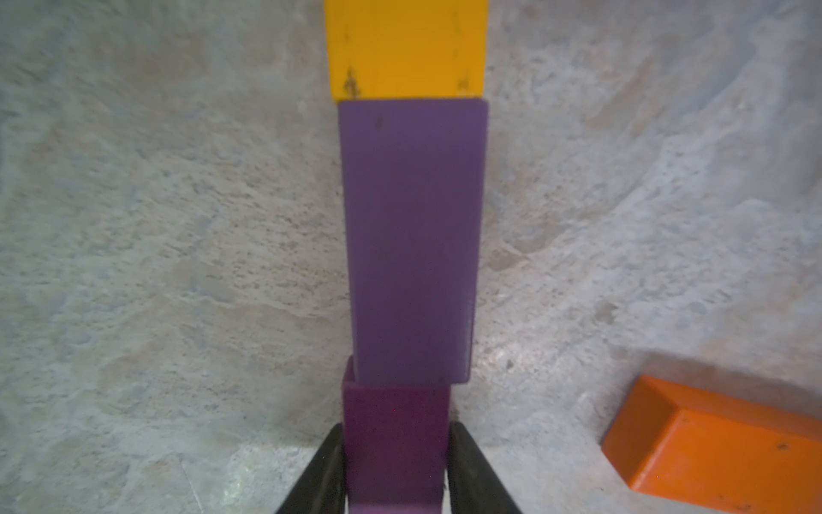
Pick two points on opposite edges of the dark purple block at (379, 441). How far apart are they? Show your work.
Physical size ≈ 2.8 cm
Edges: (343, 441), (448, 441)
Apparent size = 448 − 343 = 105 px
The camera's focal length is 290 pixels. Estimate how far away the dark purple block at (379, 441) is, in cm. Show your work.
Distance from the camera = focal length × physical size ÷ apparent size = 290 × 2.8 ÷ 105 = 7.7 cm
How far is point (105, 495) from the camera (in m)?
0.102
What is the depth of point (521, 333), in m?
0.082
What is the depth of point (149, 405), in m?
0.090
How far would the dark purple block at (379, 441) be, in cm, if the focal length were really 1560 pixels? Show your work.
Distance from the camera = focal length × physical size ÷ apparent size = 1560 × 2.8 ÷ 105 = 41.6 cm
